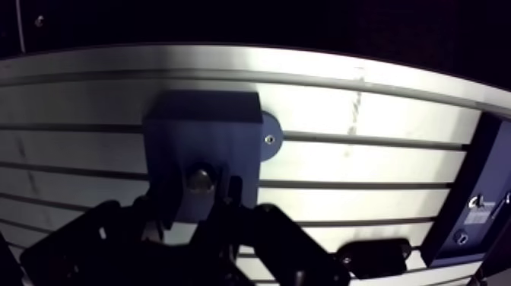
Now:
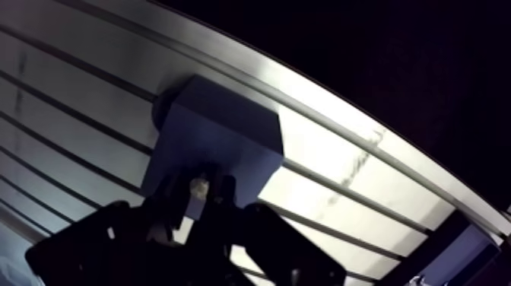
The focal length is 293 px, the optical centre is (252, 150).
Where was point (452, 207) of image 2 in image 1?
[477, 111]
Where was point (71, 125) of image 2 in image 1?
[82, 183]
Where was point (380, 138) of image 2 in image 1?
[364, 71]
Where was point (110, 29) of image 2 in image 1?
[75, 86]
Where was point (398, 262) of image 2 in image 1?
[448, 190]
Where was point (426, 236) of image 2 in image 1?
[464, 153]
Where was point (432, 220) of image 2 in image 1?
[462, 133]
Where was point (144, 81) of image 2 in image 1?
[123, 117]
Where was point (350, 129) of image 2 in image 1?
[329, 76]
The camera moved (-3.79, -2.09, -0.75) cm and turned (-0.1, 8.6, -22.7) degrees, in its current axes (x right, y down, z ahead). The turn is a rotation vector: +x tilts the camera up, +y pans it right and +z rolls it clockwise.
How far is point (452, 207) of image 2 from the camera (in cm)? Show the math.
Same point in image 1: (477, 111)
Lens distortion: too large to triangulate
Depth by eye ≈ 28.4 cm
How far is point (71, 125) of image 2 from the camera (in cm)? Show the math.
Same point in image 1: (82, 183)
Lens distortion: too large to triangulate
Depth by eye ≈ 24.8 cm
